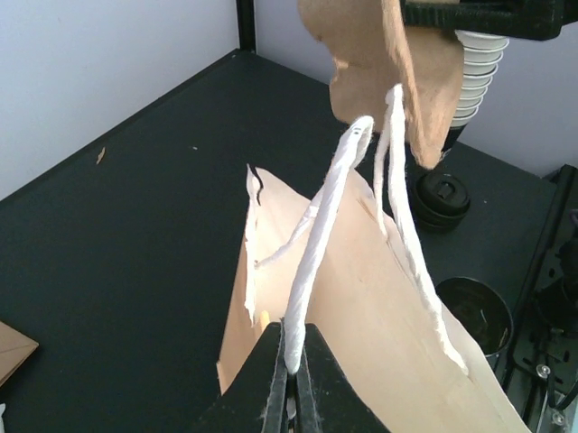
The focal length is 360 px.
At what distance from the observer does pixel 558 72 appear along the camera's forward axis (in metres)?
0.56

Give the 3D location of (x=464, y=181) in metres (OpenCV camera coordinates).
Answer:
(0.301, -0.064, 0.608)

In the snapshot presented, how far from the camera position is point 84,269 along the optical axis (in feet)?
1.61

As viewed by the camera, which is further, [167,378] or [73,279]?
[73,279]

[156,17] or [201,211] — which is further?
[156,17]

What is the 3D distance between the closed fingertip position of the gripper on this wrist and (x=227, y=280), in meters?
0.41

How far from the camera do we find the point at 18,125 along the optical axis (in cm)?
53.6

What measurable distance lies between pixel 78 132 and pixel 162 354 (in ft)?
1.43

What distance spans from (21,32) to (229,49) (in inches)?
18.25

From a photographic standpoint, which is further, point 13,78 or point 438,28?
point 13,78

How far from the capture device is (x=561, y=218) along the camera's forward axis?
1.852ft

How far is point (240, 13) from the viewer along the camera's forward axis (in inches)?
31.97

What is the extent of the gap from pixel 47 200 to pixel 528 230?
765 millimetres

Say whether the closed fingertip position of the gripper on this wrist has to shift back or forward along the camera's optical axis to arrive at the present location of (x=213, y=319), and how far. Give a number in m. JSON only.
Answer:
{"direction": "forward", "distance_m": 0.360}

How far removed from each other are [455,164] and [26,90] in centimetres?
70.6

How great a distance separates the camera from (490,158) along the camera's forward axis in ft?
2.11

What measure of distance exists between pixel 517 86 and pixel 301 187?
414 millimetres

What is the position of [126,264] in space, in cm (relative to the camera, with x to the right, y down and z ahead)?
(-23.0, 6.5, 49.7)

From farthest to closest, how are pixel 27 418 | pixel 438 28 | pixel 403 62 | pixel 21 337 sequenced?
pixel 21 337 → pixel 27 418 → pixel 438 28 → pixel 403 62

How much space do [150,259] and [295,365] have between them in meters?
0.48

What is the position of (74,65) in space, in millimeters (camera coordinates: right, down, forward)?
(-348, -248, 565)

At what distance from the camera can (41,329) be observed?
44.0cm

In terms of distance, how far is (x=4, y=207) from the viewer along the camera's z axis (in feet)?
1.80

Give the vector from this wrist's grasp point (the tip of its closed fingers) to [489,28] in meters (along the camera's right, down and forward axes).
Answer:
(0.091, -0.121, 0.065)

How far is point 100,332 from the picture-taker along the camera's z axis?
17.38 inches

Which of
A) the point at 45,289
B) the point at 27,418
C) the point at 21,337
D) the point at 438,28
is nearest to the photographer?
the point at 438,28

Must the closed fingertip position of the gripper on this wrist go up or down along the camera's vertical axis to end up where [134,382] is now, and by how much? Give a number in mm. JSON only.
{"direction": "down", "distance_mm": 158}
